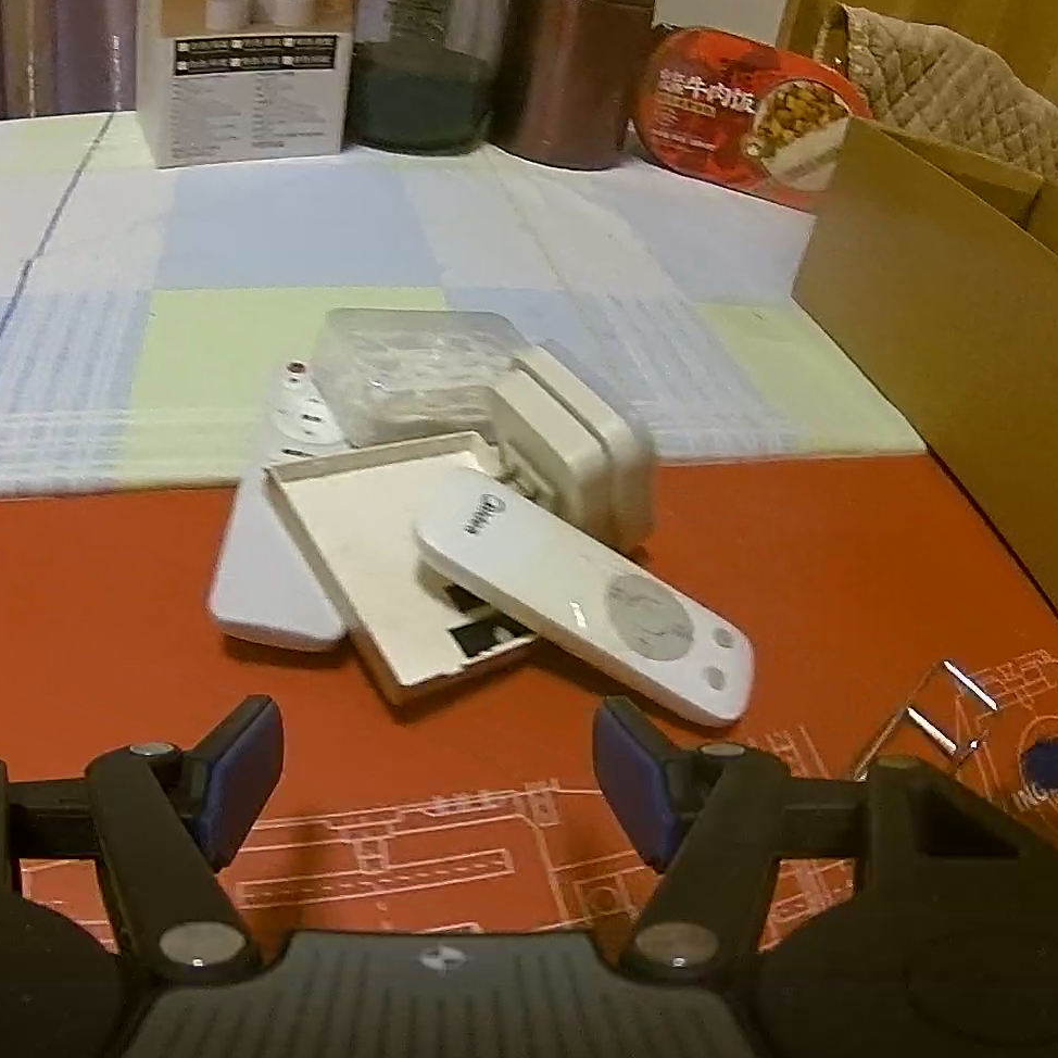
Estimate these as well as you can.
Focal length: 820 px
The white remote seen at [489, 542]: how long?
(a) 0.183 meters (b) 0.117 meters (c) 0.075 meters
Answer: b
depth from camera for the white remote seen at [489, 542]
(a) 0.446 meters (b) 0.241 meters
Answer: b
